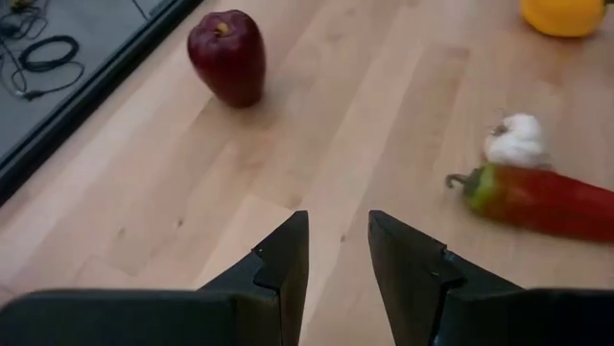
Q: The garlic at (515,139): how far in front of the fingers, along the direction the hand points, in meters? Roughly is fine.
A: About 0.14 m, forward only.
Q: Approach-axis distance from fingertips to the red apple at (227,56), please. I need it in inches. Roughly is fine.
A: 7 in more.
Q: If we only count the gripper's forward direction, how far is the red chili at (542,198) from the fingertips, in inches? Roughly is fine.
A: Approximately 4 in.
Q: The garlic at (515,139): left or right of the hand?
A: Right.
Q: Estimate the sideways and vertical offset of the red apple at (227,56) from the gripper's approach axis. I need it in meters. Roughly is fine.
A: Shift 0.08 m to the left and 0.06 m up.
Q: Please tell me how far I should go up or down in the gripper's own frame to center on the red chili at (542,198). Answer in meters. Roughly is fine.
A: The up/down offset of the red chili at (542,198) from the tool axis, in the tool frame, is 0.04 m down.
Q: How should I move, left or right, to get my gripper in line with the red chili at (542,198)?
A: Right, judging by the image.
